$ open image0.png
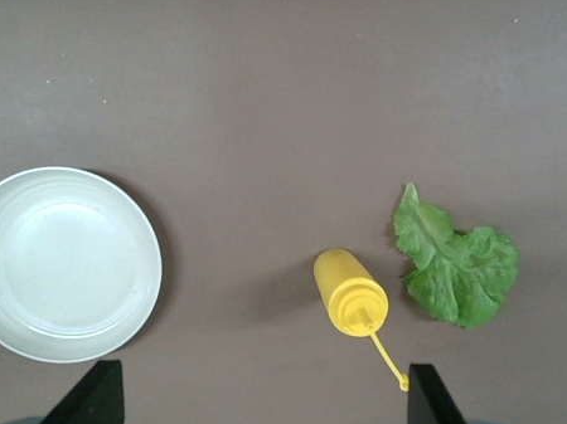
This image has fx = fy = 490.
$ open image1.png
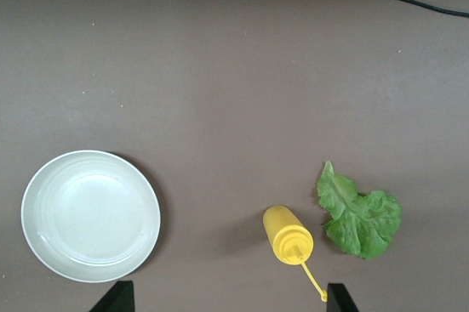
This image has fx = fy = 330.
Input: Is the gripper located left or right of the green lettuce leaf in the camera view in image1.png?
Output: left
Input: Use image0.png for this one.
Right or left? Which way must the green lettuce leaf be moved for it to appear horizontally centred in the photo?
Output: left
